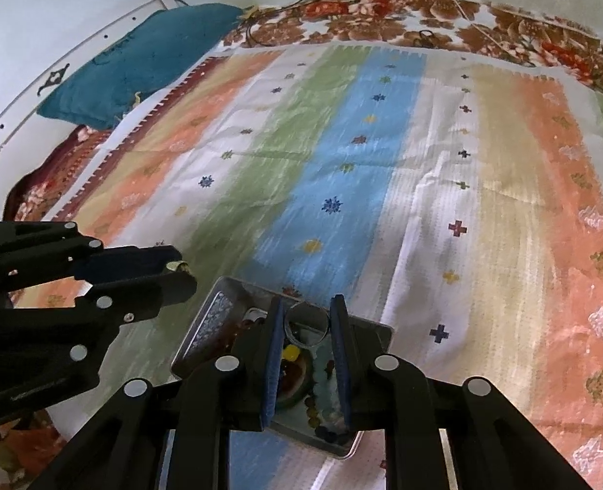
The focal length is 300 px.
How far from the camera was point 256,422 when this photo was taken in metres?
0.07

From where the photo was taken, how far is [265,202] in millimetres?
358

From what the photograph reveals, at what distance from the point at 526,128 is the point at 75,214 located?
777 millimetres

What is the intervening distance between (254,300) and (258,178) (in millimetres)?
191

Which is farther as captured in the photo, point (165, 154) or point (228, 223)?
point (165, 154)

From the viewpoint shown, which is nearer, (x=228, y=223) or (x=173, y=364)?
(x=173, y=364)

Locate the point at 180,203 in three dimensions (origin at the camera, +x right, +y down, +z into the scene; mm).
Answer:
(-165, -55, 387)

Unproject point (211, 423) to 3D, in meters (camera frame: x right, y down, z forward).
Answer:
(-0.021, 0.041, 0.057)

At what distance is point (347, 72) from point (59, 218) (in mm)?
629

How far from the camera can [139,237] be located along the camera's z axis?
367 millimetres

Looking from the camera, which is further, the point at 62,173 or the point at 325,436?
the point at 62,173

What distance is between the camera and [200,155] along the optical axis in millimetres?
440

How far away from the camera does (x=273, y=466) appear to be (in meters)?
0.19

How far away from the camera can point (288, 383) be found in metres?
0.23

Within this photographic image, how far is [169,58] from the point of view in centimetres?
66.2

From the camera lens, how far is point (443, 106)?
1.265 ft

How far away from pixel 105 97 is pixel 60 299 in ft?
1.83

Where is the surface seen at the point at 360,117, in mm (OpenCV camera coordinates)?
(87, -187, 408)

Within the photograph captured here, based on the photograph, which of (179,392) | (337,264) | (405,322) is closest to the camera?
(179,392)

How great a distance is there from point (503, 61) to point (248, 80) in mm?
560

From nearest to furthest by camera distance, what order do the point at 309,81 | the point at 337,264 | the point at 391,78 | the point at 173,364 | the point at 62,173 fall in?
the point at 173,364
the point at 337,264
the point at 391,78
the point at 309,81
the point at 62,173

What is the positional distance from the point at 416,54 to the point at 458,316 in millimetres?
540

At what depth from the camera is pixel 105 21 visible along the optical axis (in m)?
0.68
